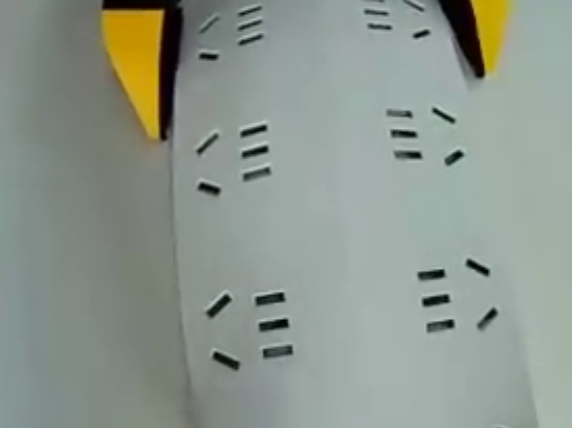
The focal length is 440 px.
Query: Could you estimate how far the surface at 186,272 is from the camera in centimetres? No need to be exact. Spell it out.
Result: Twelve centimetres
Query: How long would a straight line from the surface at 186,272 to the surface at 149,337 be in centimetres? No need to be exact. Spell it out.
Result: Three centimetres
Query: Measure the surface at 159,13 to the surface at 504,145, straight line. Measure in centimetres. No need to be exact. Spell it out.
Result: Twelve centimetres
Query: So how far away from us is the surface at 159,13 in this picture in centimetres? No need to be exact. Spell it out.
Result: Twelve centimetres
